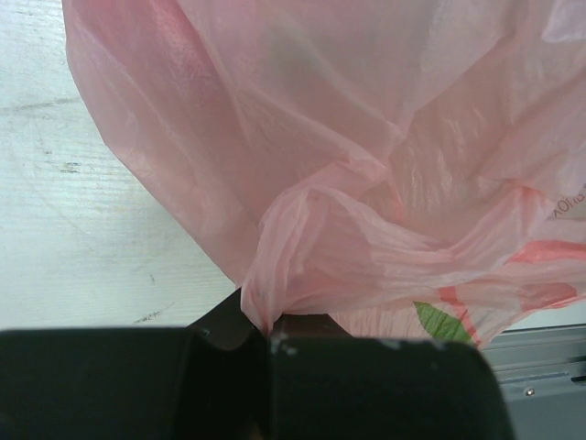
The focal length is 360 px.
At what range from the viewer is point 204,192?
198 millimetres

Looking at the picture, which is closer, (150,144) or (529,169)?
(150,144)

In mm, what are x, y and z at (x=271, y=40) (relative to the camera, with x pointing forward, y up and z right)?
(179, 92, -10)

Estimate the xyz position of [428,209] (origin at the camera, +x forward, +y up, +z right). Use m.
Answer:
(0.203, 0.008, 0.078)

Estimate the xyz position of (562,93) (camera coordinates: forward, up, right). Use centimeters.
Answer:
(19.9, 7.3, 15.2)

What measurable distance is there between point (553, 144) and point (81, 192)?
0.883ft

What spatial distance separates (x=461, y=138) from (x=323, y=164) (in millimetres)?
83

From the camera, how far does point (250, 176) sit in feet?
0.650

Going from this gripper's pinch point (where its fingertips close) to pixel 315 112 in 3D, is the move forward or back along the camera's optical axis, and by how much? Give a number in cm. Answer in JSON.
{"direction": "forward", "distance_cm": 4.2}

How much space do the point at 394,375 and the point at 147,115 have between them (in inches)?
7.25

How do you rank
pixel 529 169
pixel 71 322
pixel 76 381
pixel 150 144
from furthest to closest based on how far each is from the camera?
1. pixel 71 322
2. pixel 529 169
3. pixel 150 144
4. pixel 76 381

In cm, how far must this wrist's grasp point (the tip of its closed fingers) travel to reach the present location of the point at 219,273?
10.1

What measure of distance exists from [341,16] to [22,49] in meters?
0.155

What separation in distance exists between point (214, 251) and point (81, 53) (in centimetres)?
11.9

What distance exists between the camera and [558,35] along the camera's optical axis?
0.193 meters

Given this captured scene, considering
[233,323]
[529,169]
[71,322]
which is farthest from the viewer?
[71,322]

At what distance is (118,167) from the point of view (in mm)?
199

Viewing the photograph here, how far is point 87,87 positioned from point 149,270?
11.0 centimetres

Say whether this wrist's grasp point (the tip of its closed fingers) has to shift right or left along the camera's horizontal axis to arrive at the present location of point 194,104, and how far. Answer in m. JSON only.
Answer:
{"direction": "left", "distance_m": 0.045}

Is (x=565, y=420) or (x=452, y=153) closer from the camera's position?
(x=452, y=153)

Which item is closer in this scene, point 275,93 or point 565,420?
point 275,93

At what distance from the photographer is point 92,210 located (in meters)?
0.205

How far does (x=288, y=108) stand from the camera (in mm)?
189

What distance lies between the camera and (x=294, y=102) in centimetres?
18.9

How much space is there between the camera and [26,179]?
19.1 cm

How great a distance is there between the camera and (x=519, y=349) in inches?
13.71

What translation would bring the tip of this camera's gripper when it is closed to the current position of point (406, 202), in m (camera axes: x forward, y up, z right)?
(0.052, 0.029, 0.069)
